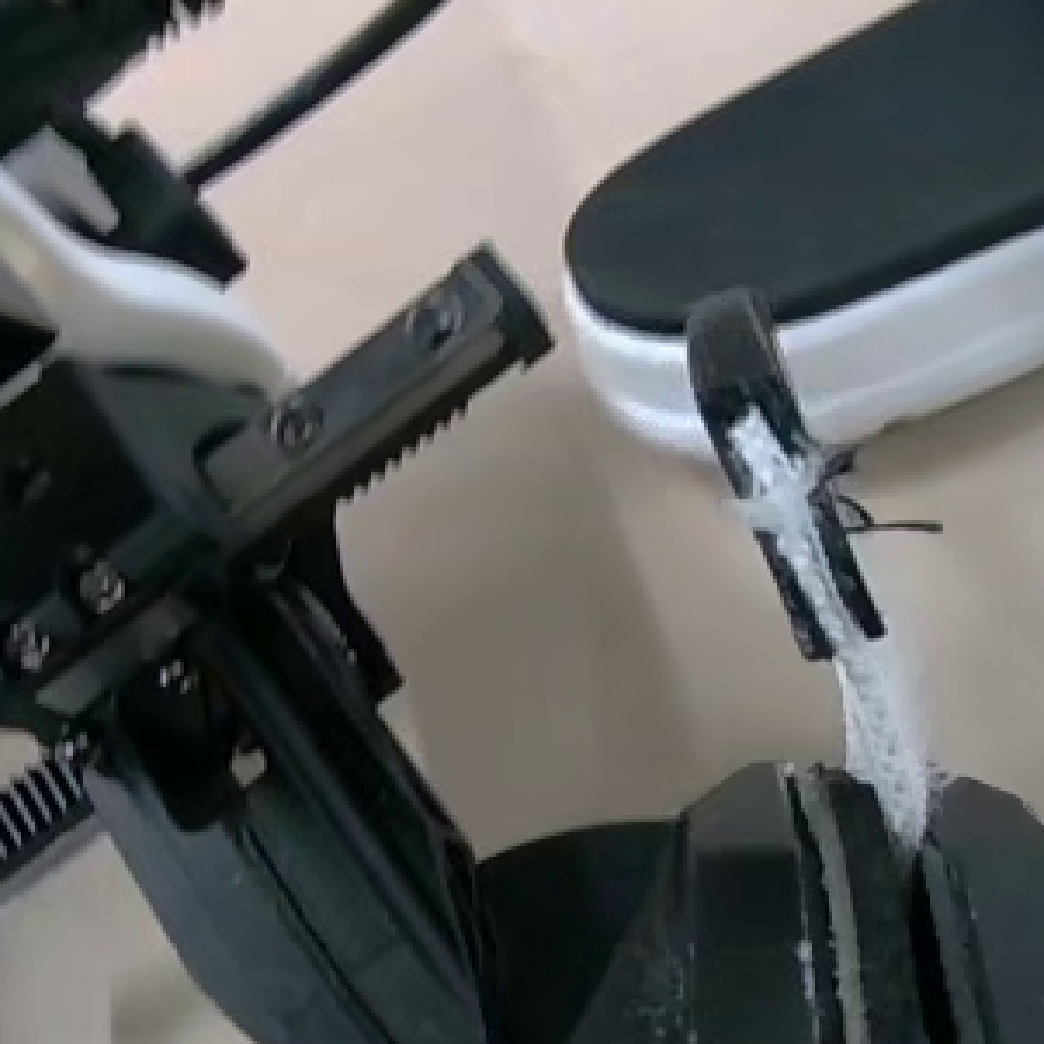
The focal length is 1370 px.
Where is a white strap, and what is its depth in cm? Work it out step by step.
Pixel: (809, 546)
Endpoints: (714, 302), (928, 806)
Size in pixels = sqrt((928 - 714)^2 + (806 - 302)^2) = 548 px
Actual size ≈ 3.3 cm
Distance = focal length * actual size / size in pixels = 1370 * 3.3 / 548 = 8.2 cm
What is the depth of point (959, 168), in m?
0.214
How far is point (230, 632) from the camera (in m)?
0.156
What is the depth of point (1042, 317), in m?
0.209
